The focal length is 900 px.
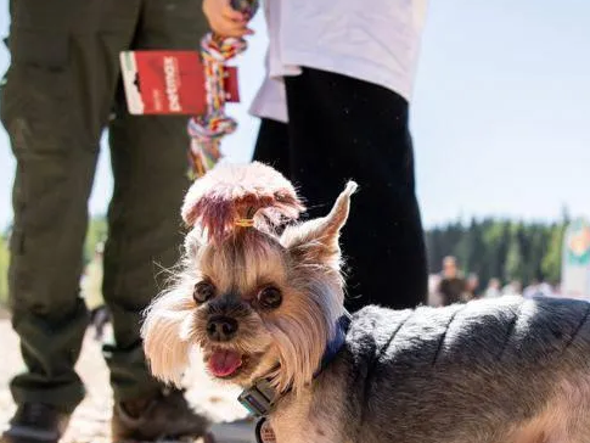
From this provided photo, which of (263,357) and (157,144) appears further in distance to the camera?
(157,144)

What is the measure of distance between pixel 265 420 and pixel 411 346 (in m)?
0.47

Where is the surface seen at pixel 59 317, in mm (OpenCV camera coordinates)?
(-1159, 480, 4558)

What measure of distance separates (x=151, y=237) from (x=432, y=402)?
8.06ft

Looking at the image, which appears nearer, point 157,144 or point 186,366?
point 186,366

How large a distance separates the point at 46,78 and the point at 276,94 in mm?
1195

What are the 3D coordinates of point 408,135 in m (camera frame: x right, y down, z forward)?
(0.43, -0.32, 3.43)

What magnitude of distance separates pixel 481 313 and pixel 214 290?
0.80 m

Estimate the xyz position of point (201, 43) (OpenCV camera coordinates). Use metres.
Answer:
(-0.44, -0.85, 4.49)

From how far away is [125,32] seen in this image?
4.49m

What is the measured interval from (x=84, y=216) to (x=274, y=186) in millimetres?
2384

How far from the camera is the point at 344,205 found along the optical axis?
2.29 metres

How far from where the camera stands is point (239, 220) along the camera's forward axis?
2.29 metres

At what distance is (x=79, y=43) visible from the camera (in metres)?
4.38

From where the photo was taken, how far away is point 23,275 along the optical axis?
4480 mm

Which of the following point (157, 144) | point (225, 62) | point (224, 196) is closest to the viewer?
point (224, 196)

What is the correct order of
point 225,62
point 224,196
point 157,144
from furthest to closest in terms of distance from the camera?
1. point 157,144
2. point 225,62
3. point 224,196

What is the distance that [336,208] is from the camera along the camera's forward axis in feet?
7.54

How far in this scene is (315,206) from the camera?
336cm

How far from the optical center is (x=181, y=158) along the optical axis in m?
4.71

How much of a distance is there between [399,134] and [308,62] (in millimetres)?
429

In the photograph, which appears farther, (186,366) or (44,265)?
(44,265)

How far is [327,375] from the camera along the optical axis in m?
2.47
